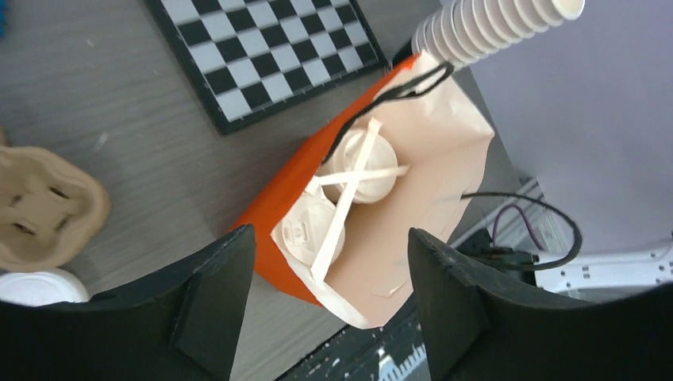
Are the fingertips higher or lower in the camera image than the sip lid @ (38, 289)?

The fingertips are higher in the camera image.

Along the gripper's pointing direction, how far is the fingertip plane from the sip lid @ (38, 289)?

Around 0.061 meters forward.

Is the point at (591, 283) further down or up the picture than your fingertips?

The point at (591, 283) is further down in the picture.

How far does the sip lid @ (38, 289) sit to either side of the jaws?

Estimate: 0.295 meters left.

